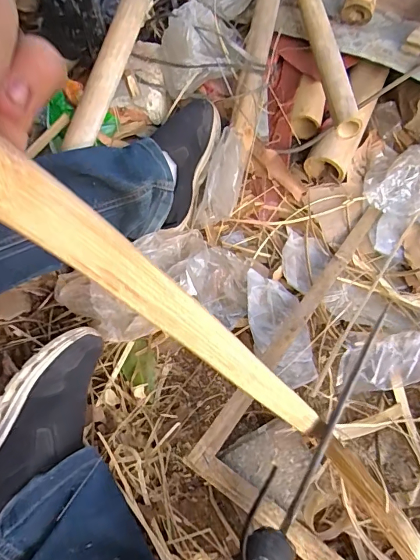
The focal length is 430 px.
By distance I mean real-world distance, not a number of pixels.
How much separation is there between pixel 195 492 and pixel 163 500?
4.1 cm

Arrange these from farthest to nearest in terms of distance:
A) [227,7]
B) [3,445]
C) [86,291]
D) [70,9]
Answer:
[227,7]
[70,9]
[86,291]
[3,445]

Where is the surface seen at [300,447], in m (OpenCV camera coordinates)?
(0.098, 0.182, 0.467)

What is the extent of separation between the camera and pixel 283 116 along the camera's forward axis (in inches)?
31.13

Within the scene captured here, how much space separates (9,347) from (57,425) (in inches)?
6.70

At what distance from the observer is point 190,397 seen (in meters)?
0.561

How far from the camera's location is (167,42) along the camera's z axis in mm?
754

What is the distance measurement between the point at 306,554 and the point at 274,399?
187 millimetres

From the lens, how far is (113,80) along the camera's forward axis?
67.3cm

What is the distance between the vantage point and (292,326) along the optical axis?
544mm

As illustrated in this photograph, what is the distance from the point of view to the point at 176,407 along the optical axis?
0.555 metres

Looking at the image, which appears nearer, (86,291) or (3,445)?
(3,445)

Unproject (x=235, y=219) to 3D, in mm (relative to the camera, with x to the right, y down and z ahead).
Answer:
(42, -99, 706)

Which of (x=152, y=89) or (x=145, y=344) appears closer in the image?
(x=145, y=344)

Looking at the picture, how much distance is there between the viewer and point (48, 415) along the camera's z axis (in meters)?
0.485

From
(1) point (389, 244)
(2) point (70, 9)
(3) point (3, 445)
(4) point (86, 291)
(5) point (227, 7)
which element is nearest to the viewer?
(3) point (3, 445)

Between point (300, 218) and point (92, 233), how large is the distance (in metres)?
0.577

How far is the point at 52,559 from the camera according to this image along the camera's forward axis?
41.2cm

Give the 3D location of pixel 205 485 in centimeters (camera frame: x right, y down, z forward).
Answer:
(-0.5, 24.0, 50.4)

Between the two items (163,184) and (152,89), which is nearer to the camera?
(163,184)

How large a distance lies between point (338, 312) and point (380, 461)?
0.198m

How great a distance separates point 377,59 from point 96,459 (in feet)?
2.561

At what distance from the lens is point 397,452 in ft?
1.728
